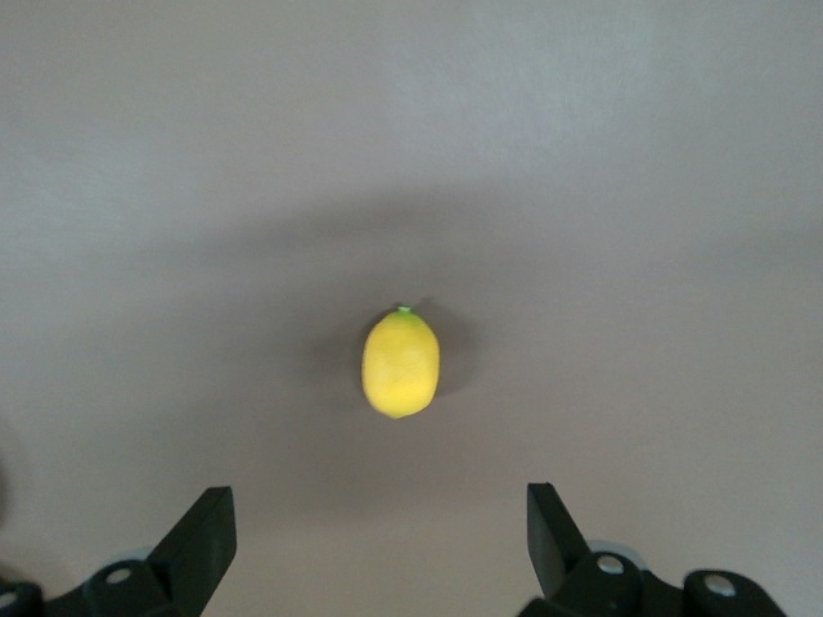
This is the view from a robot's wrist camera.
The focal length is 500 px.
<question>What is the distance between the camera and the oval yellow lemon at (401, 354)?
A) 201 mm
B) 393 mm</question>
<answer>B) 393 mm</answer>
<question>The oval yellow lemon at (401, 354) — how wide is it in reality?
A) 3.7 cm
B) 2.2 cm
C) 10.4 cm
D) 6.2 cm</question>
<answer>D) 6.2 cm</answer>
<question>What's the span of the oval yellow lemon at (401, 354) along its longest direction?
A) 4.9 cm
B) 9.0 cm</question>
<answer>B) 9.0 cm</answer>
